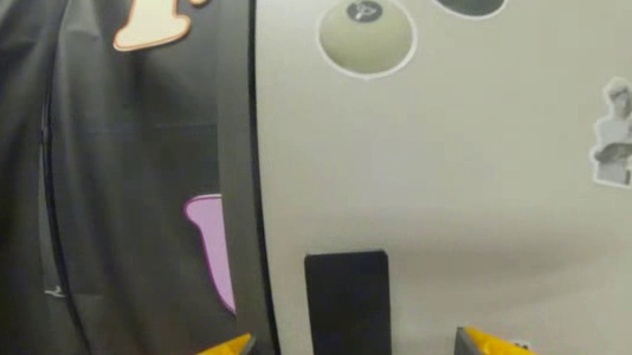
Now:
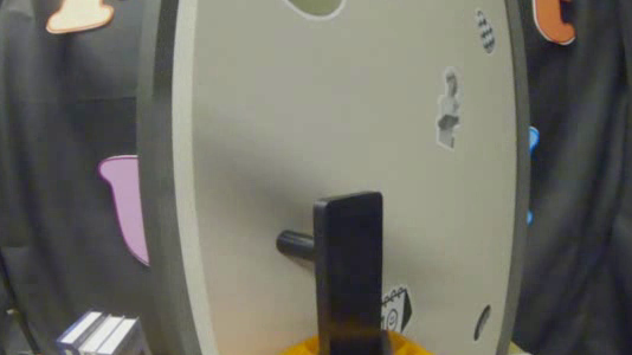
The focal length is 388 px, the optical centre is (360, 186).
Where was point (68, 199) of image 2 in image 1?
[149, 242]
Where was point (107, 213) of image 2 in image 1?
[195, 259]
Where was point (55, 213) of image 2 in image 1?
[134, 258]
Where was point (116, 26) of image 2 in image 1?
[194, 40]
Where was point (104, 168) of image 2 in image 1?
[191, 209]
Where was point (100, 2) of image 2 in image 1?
[173, 13]
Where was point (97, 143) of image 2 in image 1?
[182, 177]
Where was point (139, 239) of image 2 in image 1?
[228, 289]
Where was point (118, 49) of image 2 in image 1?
[199, 68]
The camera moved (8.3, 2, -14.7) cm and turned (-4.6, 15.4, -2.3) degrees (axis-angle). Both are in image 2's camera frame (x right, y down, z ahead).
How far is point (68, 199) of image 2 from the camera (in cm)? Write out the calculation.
Match in image 1: (149, 242)
Lens distortion: too large to triangulate
Depth ≈ 64.6 cm
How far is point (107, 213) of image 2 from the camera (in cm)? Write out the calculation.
Match in image 1: (195, 259)
Lens distortion: too large to triangulate
Depth ≈ 67.4 cm
